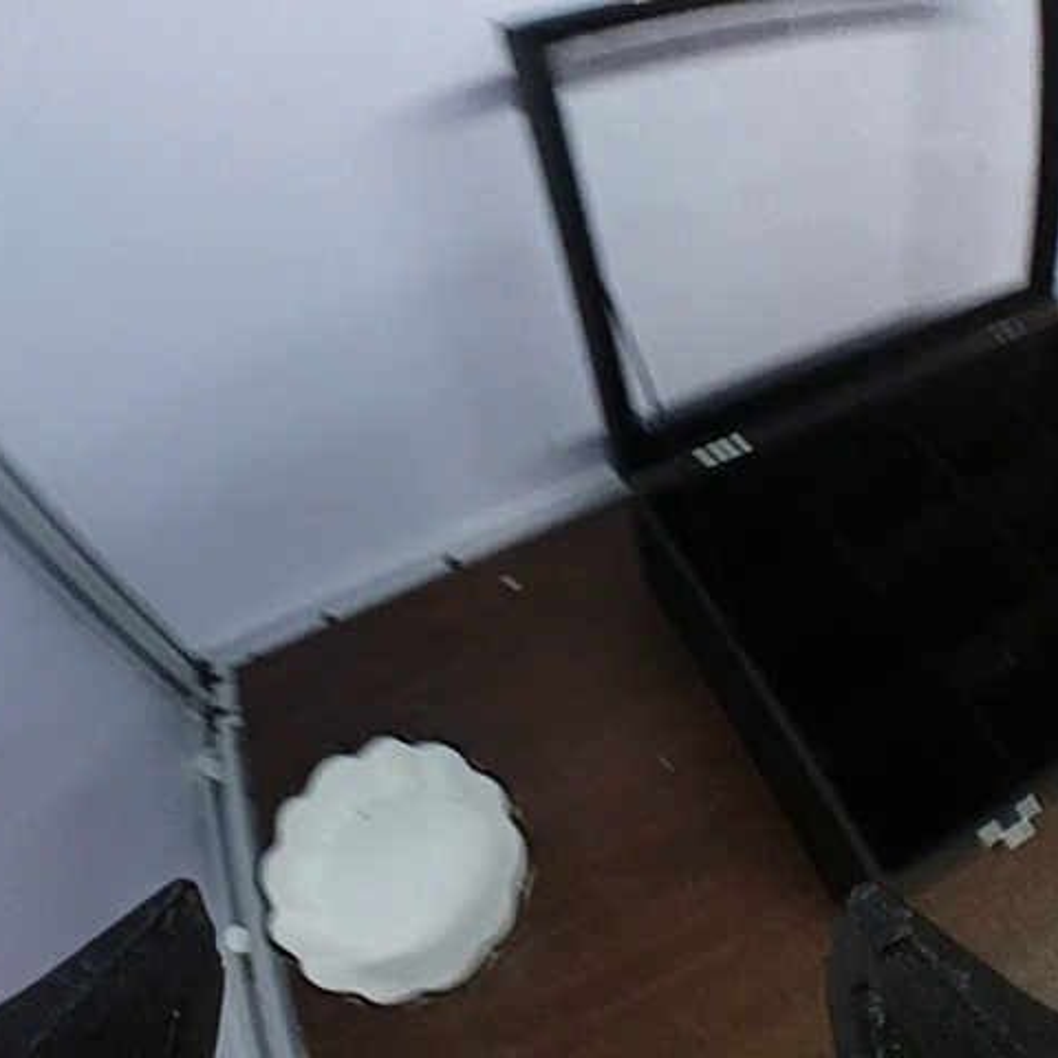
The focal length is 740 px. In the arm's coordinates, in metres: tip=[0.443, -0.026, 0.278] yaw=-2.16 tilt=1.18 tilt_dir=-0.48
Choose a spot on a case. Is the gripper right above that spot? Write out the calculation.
Case: pixel (922, 541)
Spot straight below the gripper: (673, 1046)
Gap right in the image ≈ 0.166 m
Gap up in the image ≈ 0.227 m
Image right, in the arm's axes = (cos(yaw), sin(yaw)) = (cos(-2.16), sin(-2.16)) = (-0.556, -0.831)
Image up, in the arm's axes = (-sin(yaw), cos(yaw)) = (0.831, -0.556)
Move = gap right × image right + gap up × image up = 0.166 × (-0.556, -0.831) + 0.227 × (0.831, -0.556) = (0.096, -0.264) m
Goal = tip + move = (0.443, -0.026) + (0.096, -0.264) = (0.539, -0.290) m
Distance to move = √(0.096² + (-0.264)²) = 0.281 m
Lined up (within 0.02 m)? 0.281 ≥ 0.02, so no
